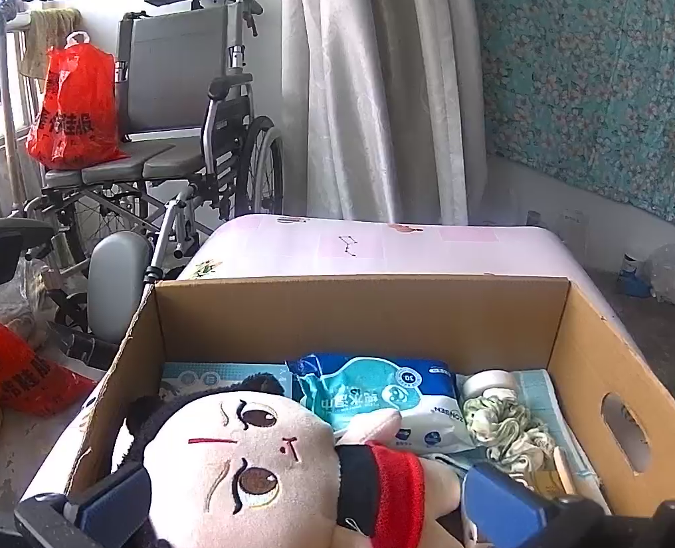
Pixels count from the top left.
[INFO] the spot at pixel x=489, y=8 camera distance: 1.360 metres
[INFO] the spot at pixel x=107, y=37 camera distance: 1.831 metres
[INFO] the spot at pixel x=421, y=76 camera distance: 1.336 metres
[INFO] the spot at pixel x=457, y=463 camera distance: 0.309 metres
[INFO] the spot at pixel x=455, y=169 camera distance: 1.417 metres
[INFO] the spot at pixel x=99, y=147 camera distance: 1.351 metres
